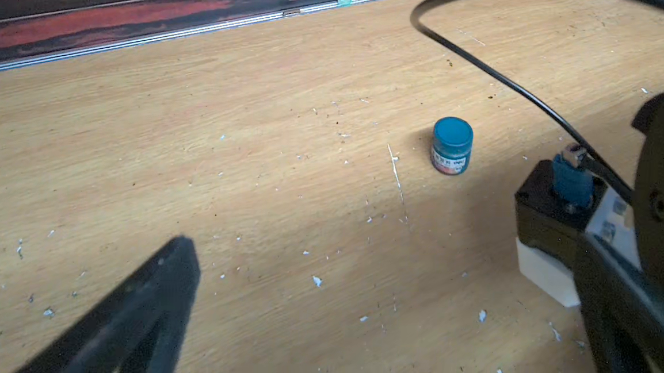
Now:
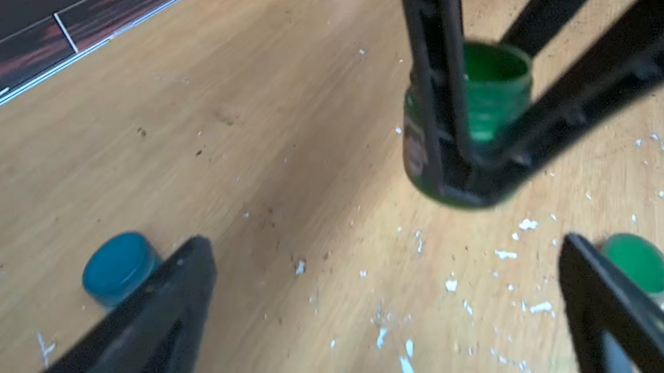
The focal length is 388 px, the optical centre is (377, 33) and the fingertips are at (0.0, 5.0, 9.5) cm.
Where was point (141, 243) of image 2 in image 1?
[469, 131]
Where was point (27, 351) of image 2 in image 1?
[383, 151]
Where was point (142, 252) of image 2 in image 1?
[469, 136]
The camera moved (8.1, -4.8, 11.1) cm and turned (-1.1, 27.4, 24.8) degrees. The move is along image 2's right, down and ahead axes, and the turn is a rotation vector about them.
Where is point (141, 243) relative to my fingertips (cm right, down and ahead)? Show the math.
Match in image 1: (469, 131)
Lens distortion: small
Corrected for the turn = (469, 131) rotated by (1.1, -27.4, -24.8) degrees = (317, 114)
Shift in x = 317 - 141 = 176 px
Pixels from centre = 317 - 377 = -60 px
Depth = (focal length × move right - pixels from centre × move ahead) / shift = (388 × 8.1 - (-60) × 11.1) / 176 = (3142.8 - (-666)) / 176 = 3808.8 / 176 = 21.6 cm
Right of the camera ≈ -13.2 cm
Down from the camera ≈ 11.0 cm
From the fingertips = (right, down, depth) - fingertips = (-13.2, 11.0, 21.6) - (0.0, 5.0, 9.5) = (-13.2, 6.0, 12.1) cm
Between the fingers? no
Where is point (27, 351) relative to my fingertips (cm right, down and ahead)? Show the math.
Match in image 1: (383, 151)
Lens distortion: small
Corrected for the turn = (383, 151) rotated by (1.1, -27.4, -24.8) degrees = (245, 180)
Shift in x = 245 - 27 = 218 px
Pixels from centre = 245 - 377 = -132 px
Depth = (focal length × move right - pixels from centre × move ahead) / shift = (388 × 8.1 - (-132) × 11.1) / 218 = (3142.8 - (-1465.2)) / 218 = 4608 / 218 = 21.1 cm
Right of the camera ≈ -19.2 cm
Down from the camera ≈ 16.3 cm
From the fingertips = (right, down, depth) - fingertips = (-19.2, 16.3, 21.1) - (0.0, 5.0, 9.5) = (-19.2, 11.3, 11.6) cm
Between the fingers? no
